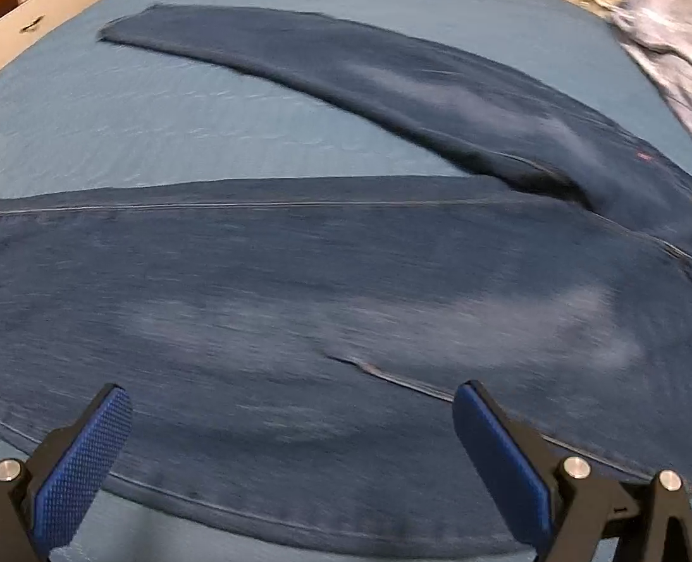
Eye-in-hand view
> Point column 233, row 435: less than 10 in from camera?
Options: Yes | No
Yes
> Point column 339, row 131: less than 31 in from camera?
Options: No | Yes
Yes
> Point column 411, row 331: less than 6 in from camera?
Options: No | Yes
No
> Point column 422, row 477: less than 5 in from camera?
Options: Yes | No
No
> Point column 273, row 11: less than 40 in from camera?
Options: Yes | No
Yes
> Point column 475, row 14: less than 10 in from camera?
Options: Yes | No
No
